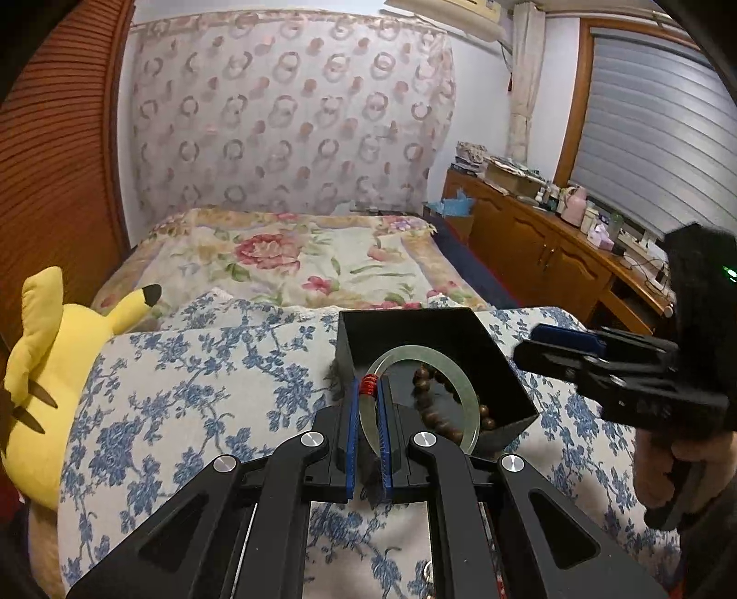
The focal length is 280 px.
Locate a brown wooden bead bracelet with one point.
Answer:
[426, 406]

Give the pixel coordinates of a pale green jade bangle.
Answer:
(465,392)

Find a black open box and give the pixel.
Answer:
(502, 364)

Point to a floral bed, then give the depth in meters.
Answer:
(300, 258), 0.972 meters

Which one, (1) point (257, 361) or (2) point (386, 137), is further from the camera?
(2) point (386, 137)

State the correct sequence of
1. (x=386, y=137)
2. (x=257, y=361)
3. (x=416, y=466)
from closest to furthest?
(x=416, y=466), (x=257, y=361), (x=386, y=137)

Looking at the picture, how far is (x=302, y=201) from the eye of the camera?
1890 mm

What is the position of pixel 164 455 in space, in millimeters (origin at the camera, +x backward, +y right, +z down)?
(-156, -157, 109)

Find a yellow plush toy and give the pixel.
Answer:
[51,369]

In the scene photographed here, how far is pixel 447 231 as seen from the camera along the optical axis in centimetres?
135.0

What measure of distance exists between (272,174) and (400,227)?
104.0 centimetres

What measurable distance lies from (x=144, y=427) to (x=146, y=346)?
99 mm

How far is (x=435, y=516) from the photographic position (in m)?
0.05

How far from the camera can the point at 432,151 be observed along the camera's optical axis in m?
1.84

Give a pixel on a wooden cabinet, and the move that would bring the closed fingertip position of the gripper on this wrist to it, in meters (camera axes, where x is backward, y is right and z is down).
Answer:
[544, 244], offset (-1.156, 0.950, -0.407)

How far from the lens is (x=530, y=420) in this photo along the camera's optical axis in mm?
172

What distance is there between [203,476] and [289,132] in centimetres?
199.1

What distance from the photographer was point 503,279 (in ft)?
5.28

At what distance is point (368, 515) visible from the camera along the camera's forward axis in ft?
0.52

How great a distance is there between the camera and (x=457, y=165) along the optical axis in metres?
1.95

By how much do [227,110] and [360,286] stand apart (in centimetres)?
156.4

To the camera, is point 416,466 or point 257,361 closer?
point 416,466

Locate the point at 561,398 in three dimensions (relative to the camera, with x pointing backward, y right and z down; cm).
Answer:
(-25.8, 21.9, 9.6)
